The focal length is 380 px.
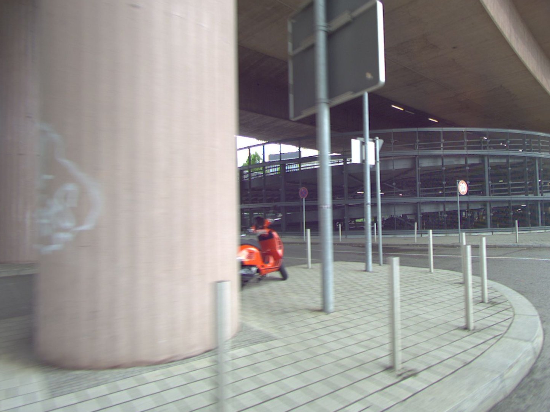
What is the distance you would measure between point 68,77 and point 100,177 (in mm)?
928

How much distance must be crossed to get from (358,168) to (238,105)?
18230 mm

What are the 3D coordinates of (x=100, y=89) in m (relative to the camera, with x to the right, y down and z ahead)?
(-1.50, -0.97, 3.36)

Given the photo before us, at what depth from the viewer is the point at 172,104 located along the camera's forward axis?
349 cm

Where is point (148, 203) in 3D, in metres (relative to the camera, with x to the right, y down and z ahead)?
(-1.09, -0.02, 3.38)

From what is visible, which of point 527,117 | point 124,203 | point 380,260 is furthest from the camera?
point 527,117

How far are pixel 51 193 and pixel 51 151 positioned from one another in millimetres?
363

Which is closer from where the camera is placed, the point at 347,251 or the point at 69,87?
the point at 69,87

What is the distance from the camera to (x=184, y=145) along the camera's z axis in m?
3.54

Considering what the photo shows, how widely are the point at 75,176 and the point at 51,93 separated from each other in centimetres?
81

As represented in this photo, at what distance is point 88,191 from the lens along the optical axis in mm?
3358

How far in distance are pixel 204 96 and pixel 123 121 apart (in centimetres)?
78

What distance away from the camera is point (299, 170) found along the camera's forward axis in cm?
2358

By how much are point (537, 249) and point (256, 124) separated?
76.3 feet

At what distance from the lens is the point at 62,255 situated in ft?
11.2

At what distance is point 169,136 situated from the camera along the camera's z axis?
11.4 feet

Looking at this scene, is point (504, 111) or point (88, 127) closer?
point (88, 127)

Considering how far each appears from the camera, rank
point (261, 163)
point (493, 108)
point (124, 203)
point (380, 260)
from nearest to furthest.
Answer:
1. point (124, 203)
2. point (380, 260)
3. point (261, 163)
4. point (493, 108)

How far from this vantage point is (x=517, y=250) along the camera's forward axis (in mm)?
12104

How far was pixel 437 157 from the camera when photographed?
21145 millimetres

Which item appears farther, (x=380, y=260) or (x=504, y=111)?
(x=504, y=111)

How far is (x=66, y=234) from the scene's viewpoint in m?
3.41

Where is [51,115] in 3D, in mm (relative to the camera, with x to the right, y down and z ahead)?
(-1996, -783, 3532)
